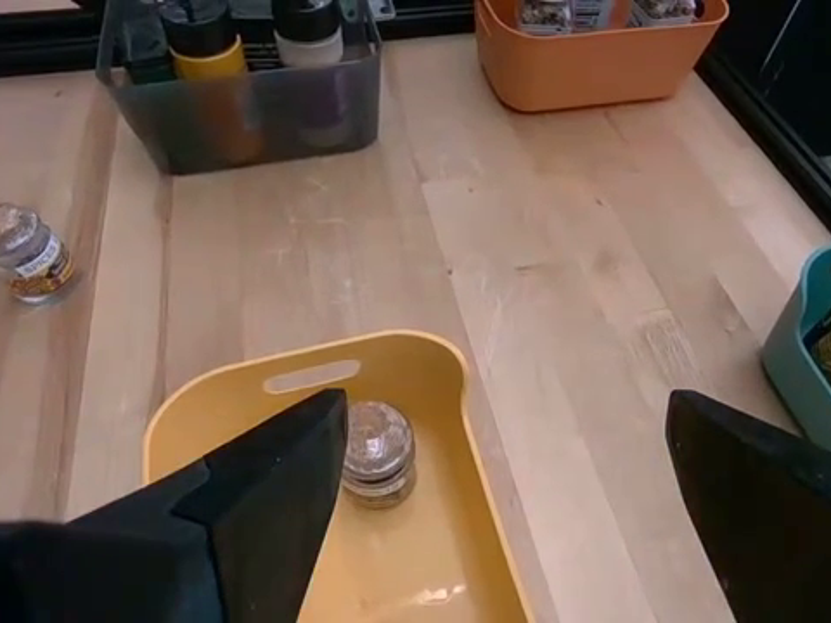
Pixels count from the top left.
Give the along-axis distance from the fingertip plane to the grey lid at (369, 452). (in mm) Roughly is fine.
122 mm

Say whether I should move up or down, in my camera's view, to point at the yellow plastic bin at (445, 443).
Down

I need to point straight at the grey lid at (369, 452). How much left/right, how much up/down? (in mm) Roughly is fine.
Left by 50 mm, down by 94 mm

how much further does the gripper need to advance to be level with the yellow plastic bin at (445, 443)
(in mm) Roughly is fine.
164 mm

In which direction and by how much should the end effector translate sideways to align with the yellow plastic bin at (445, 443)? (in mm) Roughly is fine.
Left by 16 mm

